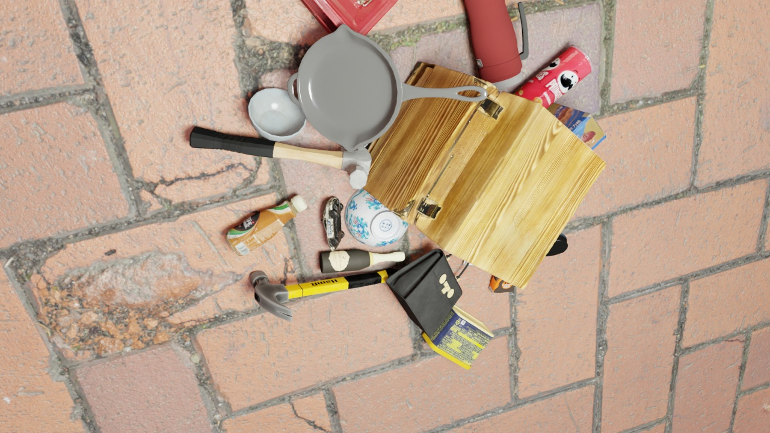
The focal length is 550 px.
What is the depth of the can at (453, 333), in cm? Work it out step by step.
Edge pixels: (423, 333), (470, 368)
Physical size ≈ 13.9 cm
Apparent size = √((470 - 423)² + (368 - 333)²) = 59 px
Distance = focal length · physical size / apparent size = 550 · 13.9 / 59 = 129.6 cm
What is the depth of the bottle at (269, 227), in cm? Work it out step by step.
Edge pixels: (231, 246), (303, 199)
Physical size ≈ 17.1 cm
Apparent size = √((303 - 231)² + (246 - 199)²) = 86 px
Distance = focal length · physical size / apparent size = 550 · 17.1 / 86 = 109.4 cm
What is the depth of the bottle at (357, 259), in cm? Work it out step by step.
Edge pixels: (319, 262), (405, 256)
Physical size ≈ 18.5 cm
Apparent size = √((405 - 319)² + (262 - 256)²) = 86 px
Distance = focal length · physical size / apparent size = 550 · 18.5 / 86 = 118.3 cm
